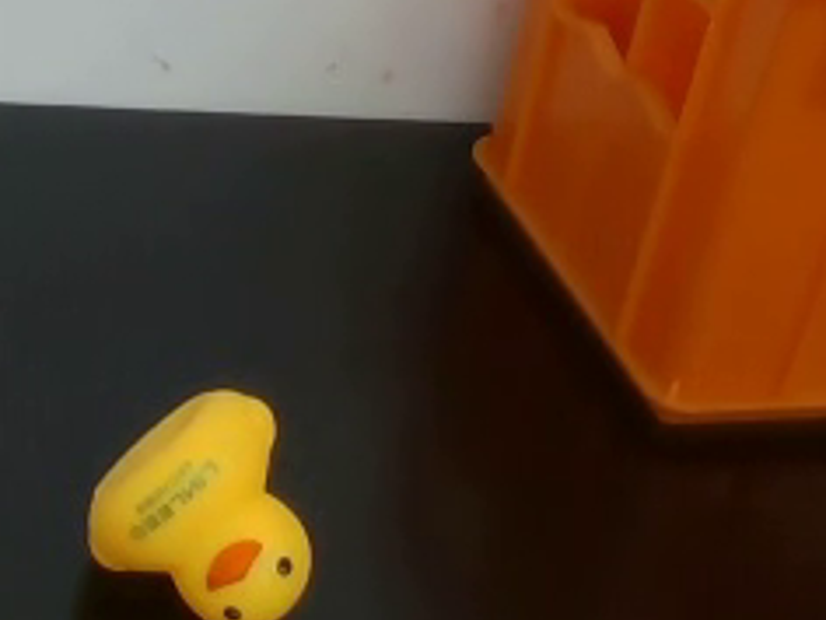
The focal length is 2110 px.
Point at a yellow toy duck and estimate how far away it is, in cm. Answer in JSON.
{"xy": [187, 506], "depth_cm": 45.0}
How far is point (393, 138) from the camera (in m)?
0.687
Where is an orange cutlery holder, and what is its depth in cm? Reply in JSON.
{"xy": [754, 201], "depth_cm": 53.3}
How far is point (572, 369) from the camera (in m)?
0.586
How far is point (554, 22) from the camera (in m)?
0.624
